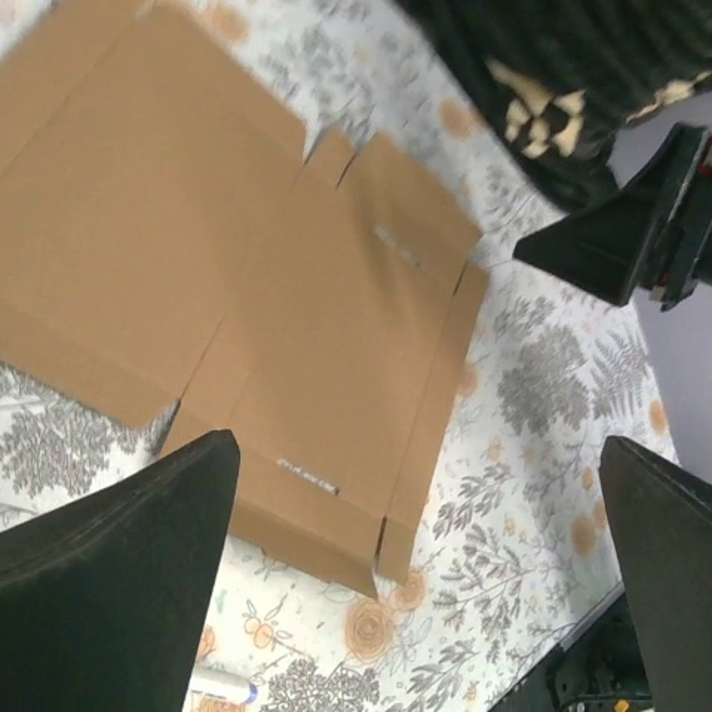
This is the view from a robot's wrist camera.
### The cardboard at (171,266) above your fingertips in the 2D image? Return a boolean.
true

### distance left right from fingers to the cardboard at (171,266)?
left 5.9 in

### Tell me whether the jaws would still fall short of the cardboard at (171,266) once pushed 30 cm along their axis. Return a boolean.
false

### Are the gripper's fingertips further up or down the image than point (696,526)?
up

